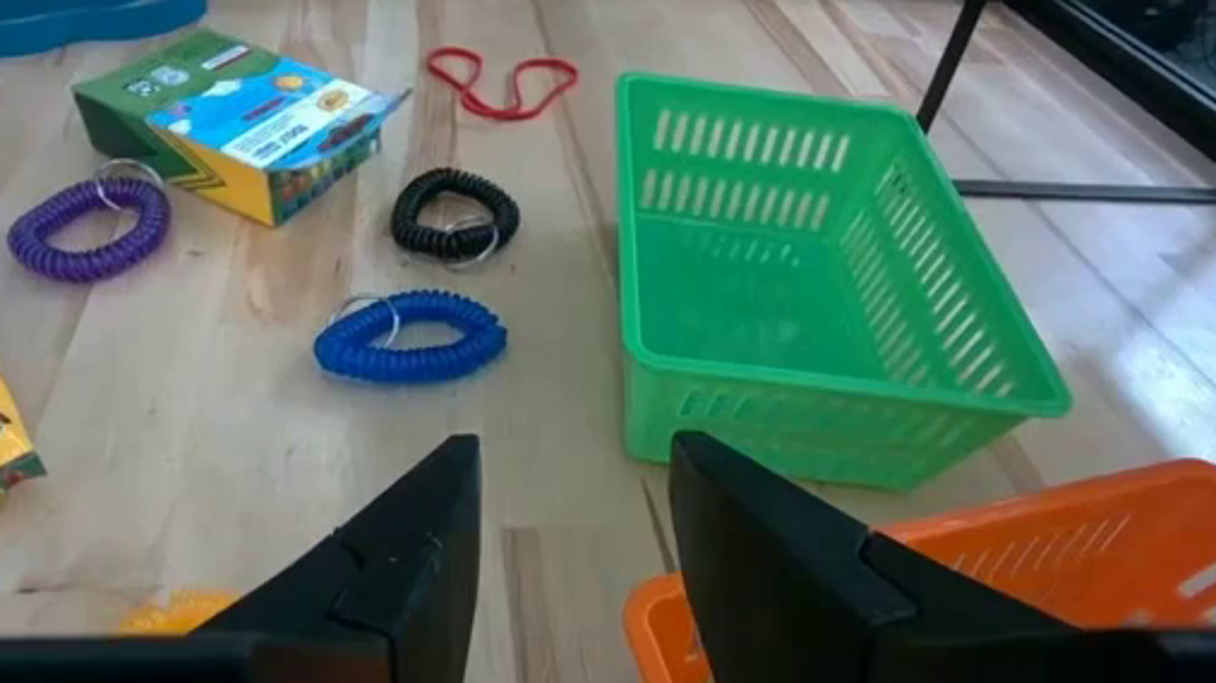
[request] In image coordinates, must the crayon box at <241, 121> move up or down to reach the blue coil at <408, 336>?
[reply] Down.
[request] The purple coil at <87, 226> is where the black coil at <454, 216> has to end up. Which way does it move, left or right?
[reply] Left.
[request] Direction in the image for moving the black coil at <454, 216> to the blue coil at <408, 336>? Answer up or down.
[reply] Down.
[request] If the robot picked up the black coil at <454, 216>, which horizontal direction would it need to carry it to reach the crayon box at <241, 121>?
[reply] Left.
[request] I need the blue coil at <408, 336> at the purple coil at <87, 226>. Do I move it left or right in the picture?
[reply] Left.
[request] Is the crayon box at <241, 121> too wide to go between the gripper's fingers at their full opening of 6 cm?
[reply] Yes.
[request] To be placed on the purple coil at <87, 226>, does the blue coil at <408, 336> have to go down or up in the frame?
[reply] Up.
